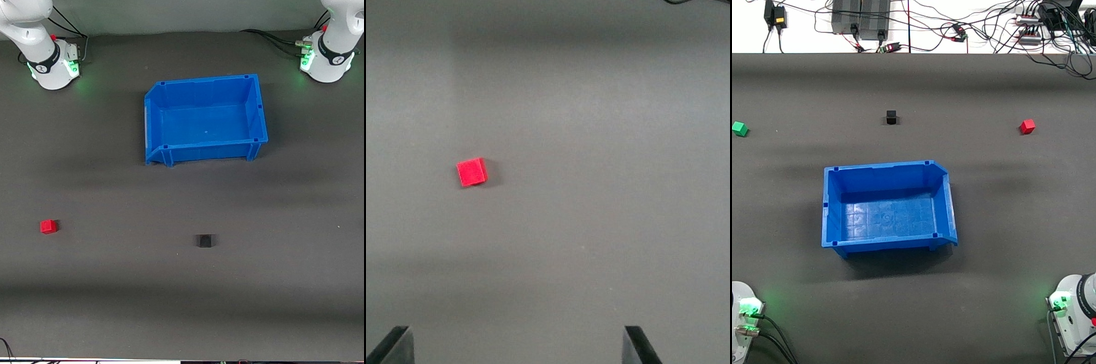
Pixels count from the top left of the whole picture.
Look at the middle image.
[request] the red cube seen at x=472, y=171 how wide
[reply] ~4.4 cm
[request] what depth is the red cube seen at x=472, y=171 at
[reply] ~53.3 cm
